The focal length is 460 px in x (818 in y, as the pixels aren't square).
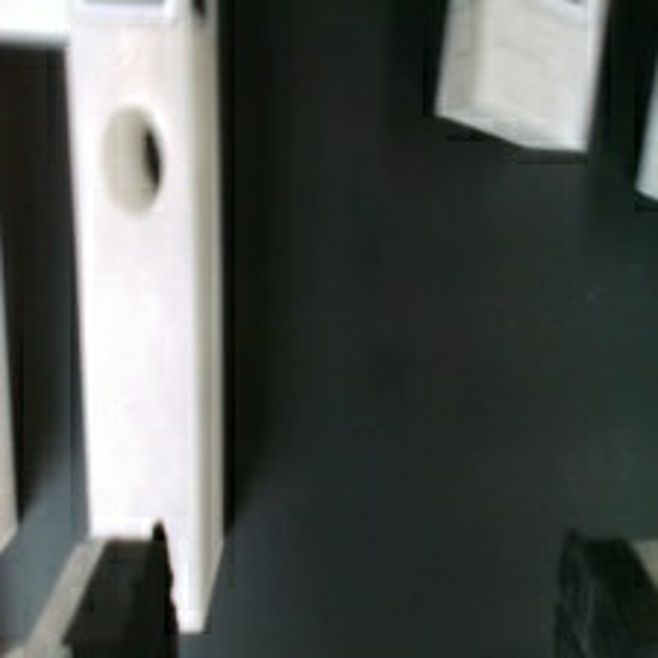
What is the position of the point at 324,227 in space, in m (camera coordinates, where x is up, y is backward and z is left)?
(0.018, -0.151, 0.003)

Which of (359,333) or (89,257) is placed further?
(359,333)

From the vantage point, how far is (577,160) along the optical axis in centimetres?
15.1

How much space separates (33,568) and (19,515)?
12 mm

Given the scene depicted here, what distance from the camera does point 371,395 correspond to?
157mm

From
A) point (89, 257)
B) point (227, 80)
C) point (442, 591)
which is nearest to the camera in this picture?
point (89, 257)

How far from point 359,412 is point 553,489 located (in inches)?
2.75

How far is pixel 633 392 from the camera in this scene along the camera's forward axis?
15.9cm

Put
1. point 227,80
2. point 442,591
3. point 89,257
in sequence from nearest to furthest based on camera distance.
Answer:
point 89,257 → point 227,80 → point 442,591

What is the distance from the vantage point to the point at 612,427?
0.161 m

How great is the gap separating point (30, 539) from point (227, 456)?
0.228 feet

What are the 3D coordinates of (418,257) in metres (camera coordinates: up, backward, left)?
(0.012, -0.153, -0.028)

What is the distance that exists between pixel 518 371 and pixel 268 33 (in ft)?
0.338

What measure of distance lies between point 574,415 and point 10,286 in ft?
0.619

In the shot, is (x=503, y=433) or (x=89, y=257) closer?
(x=89, y=257)

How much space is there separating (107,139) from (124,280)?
0.068 ft

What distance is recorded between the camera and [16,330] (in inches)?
5.96

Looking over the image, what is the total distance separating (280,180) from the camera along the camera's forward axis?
149mm

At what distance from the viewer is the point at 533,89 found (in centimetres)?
11.8

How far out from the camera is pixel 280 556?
0.163 metres

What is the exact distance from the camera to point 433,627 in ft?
0.548

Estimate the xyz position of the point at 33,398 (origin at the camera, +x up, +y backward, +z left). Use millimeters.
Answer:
(-14, -154, 99)
